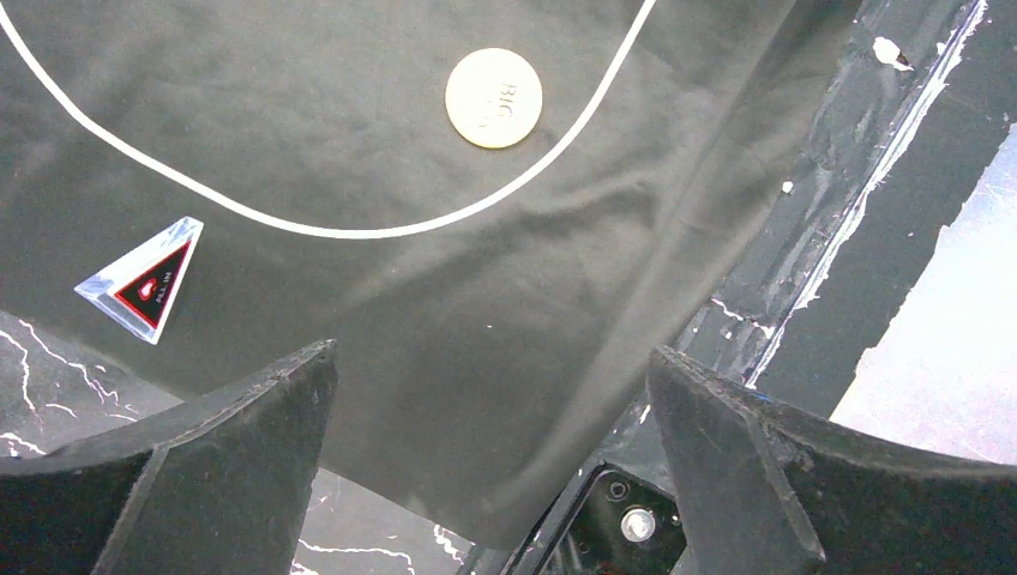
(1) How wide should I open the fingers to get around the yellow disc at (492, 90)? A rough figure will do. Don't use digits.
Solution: two inches
